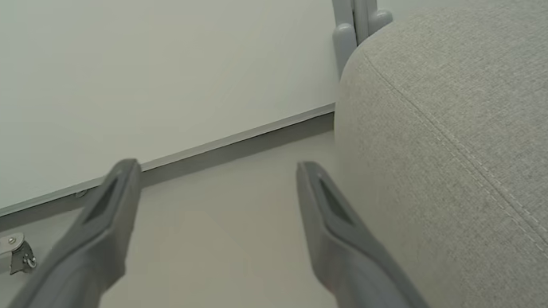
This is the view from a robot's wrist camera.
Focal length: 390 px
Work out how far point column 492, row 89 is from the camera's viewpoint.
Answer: 32.2 cm.
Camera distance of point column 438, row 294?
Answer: 32.4 cm.
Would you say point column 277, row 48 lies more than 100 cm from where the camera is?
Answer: No.
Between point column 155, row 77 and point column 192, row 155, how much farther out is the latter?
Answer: 12.1 cm.
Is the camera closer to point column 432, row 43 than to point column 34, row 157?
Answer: Yes.
